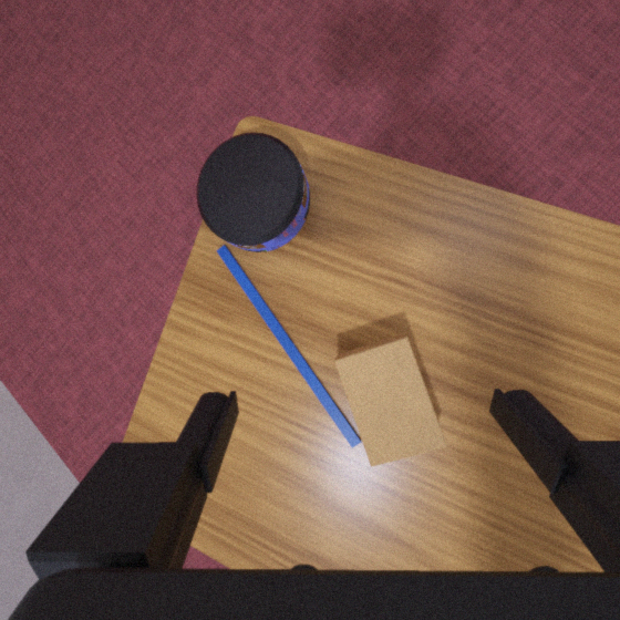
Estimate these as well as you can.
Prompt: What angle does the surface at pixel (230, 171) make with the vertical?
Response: About 90 degrees

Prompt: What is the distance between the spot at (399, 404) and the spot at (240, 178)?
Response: About 0.198 m

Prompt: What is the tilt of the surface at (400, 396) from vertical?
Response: About 90 degrees

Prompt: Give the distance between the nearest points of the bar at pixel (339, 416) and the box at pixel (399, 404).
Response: About 0.005 m

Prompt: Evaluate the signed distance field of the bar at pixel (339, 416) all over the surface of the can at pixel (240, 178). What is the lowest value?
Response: About 0.005 m

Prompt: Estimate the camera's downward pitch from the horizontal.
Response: About 80 degrees

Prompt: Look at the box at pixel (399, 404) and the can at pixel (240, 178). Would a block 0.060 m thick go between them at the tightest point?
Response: Yes

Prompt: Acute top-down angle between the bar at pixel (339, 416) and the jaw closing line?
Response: About 55 degrees

